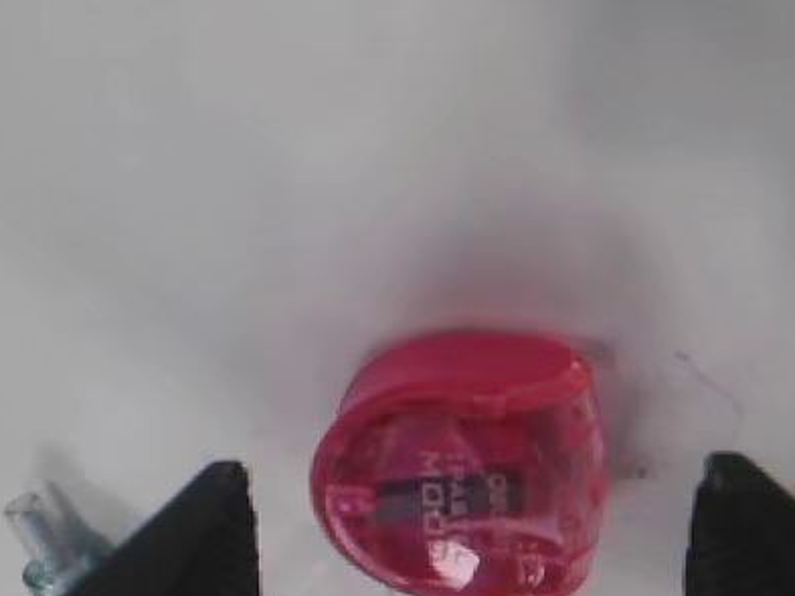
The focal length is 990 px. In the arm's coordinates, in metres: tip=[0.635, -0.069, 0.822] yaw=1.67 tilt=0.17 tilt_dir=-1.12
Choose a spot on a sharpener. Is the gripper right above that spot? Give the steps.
Sharpener: pixel (464, 469)
Where the gripper would land: (480, 431)
Error right in the picture ≈ -0.002 m
Error up in the picture ≈ -0.006 m
Picture right, in the arm's axes = (cos(yaw), sin(yaw)) = (cos(1.67), sin(1.67)) = (-0.099, 0.995)
Picture up, in the arm's axes = (-sin(yaw), cos(yaw)) = (-0.995, -0.099)
Move = error right · picture right + error up · picture up = -0.002 · (-0.099, 0.995) + (-0.006) · (-0.995, -0.099) = (0.006, -0.001) m
Goal = tip + move = (0.635, -0.069) + (0.006, -0.001) = (0.641, -0.070) m
Length of the move = √(0.006² + (-0.001)²) = 0.006 m
Lined up (within 0.02 m)? 0.006 < 0.02, so yes
